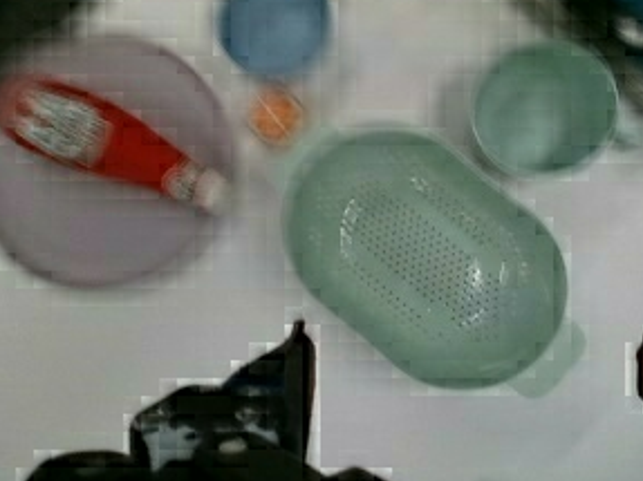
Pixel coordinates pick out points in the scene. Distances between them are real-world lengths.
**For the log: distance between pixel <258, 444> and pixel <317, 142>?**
55.1 centimeters

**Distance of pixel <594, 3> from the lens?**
60.2 centimeters

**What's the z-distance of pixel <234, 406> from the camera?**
11.8 centimeters

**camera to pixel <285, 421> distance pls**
11.5 centimeters

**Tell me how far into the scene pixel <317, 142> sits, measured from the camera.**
64.1 centimeters

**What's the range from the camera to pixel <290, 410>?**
11.8 centimeters

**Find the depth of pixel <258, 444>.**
10.3 centimeters

